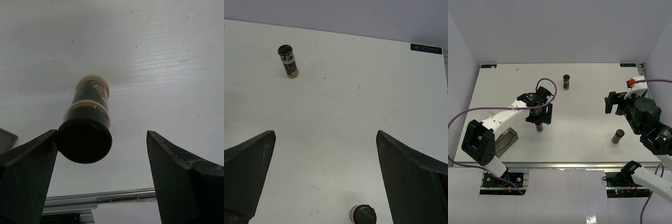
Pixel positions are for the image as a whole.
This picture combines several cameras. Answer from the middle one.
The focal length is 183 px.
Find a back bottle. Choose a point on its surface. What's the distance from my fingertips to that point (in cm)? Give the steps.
Where the fingertips would meet: pixel (325, 135), depth ≈ 14.9 cm
Back bottle: pixel (288, 62), depth ≈ 52.2 cm
Ahead = object depth - fingertip depth = 52.2 - 14.9 = 37.3 cm
Right of the fingertips ≈ -12.0 cm
Down from the fingertips ≈ -16.7 cm
Straight-line distance = sqrt(ahead^2 + right^2 + down^2) = sqrt(37.3^2 + (-12.0)^2 + (-16.7)^2) = 42.6 cm
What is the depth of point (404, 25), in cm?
60.6
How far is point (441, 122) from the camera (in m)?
0.516
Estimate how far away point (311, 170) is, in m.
0.456
